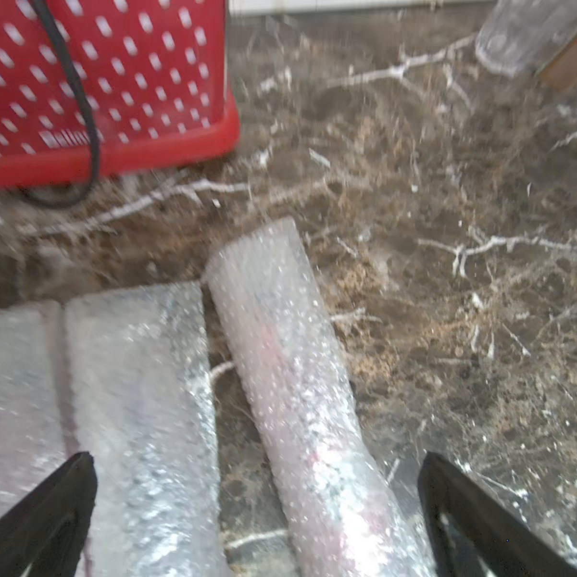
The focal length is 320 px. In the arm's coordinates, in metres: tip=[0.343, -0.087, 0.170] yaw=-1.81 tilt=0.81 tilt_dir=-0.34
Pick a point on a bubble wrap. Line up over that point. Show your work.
Bubble wrap: pixel (352, 535)
Where the gripper would land: (235, 431)
Error right in the image ≈ 0.067 m
Error up in the image ≈ -0.050 m
Image right, in the arm's axes = (cos(yaw), sin(yaw)) = (cos(-1.81), sin(-1.81)) = (-0.237, -0.972)
Image up, in the arm's axes = (-sin(yaw), cos(yaw)) = (0.972, -0.237)
Move = error right × image right + error up × image up = 0.067 × (-0.237, -0.972) + (-0.050) × (0.972, -0.237) = (-0.064, -0.053) m
Target = tip + move = (0.343, -0.087) + (-0.064, -0.053) = (0.279, -0.140) m
Length of the move = √((-0.064)² + (-0.053)²) = 0.083 m
Lined up to begin with (within 0.02 m)? 0.083 ≥ 0.02, so no
